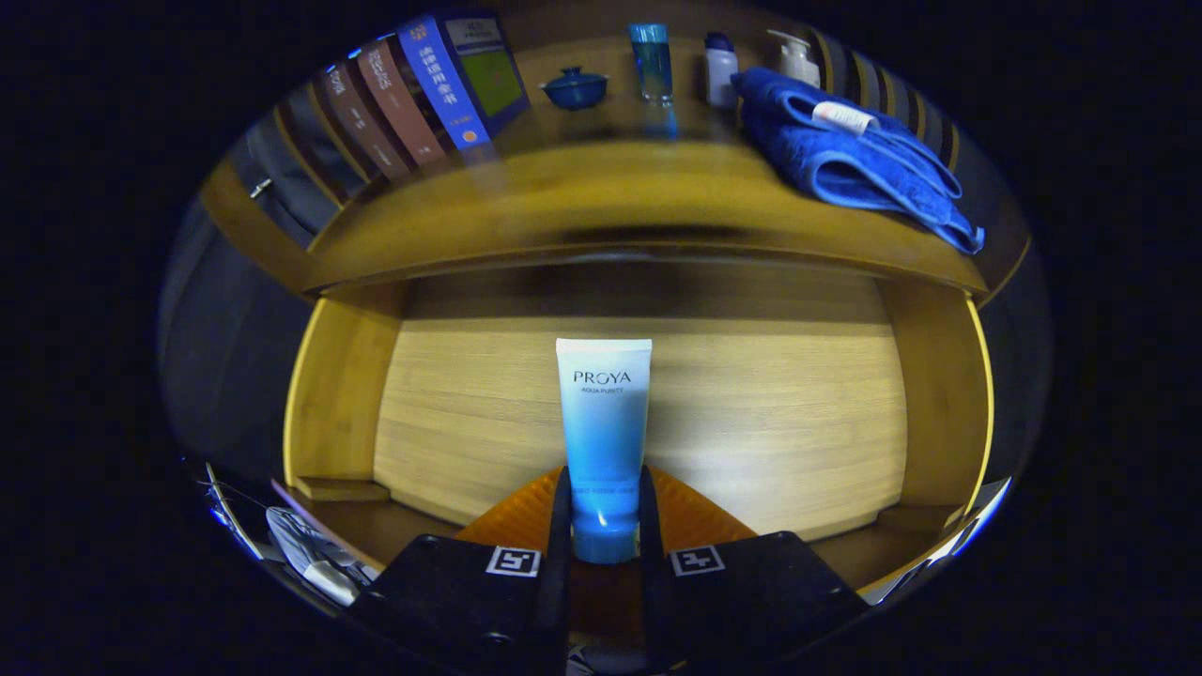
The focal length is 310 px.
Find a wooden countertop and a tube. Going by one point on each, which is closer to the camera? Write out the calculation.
Wooden countertop: at (602, 201), depth ≈ 13.8 cm
Tube: at (604, 428), depth ≈ 11.8 cm
Depths: 11.8 < 13.8
Closer: tube
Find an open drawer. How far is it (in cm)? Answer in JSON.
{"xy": [764, 413], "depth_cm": 19.5}
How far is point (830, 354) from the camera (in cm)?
20.0
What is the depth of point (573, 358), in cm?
11.2
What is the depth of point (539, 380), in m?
0.229
